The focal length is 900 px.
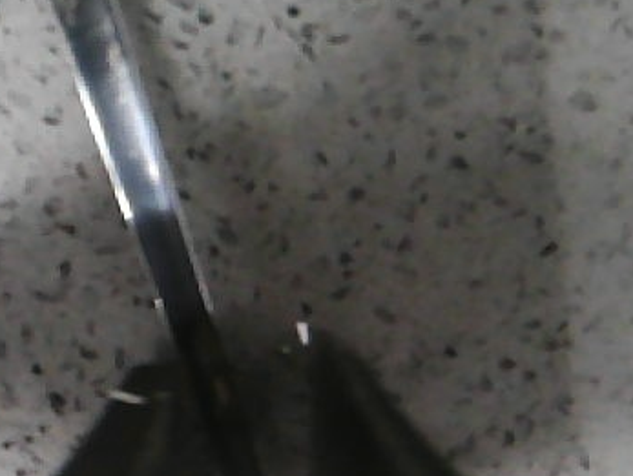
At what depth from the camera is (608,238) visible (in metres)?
0.13

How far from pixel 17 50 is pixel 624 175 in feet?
0.28

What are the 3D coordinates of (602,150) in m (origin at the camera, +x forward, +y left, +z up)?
(0.129, -0.039, 0.012)

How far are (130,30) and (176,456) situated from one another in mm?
60

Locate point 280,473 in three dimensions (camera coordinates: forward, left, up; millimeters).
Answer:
(132, 5, -34)

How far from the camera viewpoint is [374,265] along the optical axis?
0.13m

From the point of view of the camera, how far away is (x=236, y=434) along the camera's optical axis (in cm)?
12.8

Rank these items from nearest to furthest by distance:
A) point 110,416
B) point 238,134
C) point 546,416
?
point 110,416 < point 238,134 < point 546,416

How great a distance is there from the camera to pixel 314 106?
11.9 centimetres

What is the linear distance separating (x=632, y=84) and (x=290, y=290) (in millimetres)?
55

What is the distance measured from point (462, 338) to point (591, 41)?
0.147ft

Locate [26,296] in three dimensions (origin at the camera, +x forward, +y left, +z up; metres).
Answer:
(0.118, 0.039, -0.008)

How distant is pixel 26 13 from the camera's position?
0.356 feet

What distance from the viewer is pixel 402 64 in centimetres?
12.0

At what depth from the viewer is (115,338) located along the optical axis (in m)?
0.12

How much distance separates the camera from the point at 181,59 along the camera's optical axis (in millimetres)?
114

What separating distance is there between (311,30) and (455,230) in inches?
1.37

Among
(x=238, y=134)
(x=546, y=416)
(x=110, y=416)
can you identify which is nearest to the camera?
(x=110, y=416)

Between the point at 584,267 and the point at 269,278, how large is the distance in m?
0.04

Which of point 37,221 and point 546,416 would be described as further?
point 546,416

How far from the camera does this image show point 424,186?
0.411ft

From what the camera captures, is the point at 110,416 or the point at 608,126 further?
the point at 608,126
